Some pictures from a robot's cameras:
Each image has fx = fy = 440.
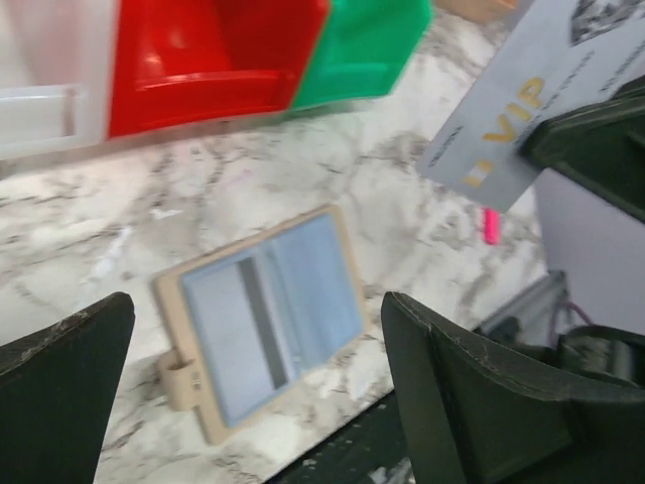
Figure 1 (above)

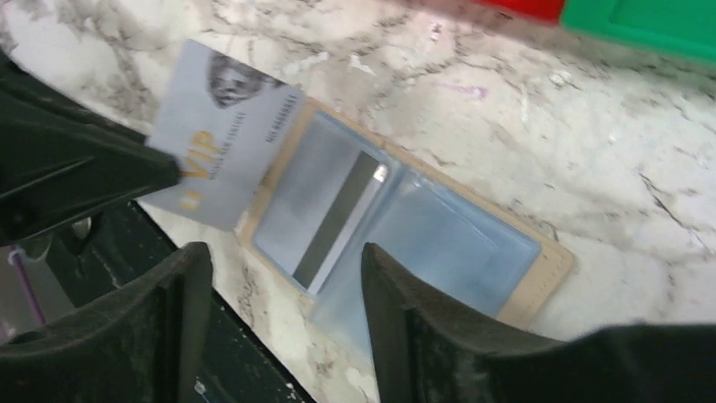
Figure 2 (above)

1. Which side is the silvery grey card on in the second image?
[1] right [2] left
[2] left
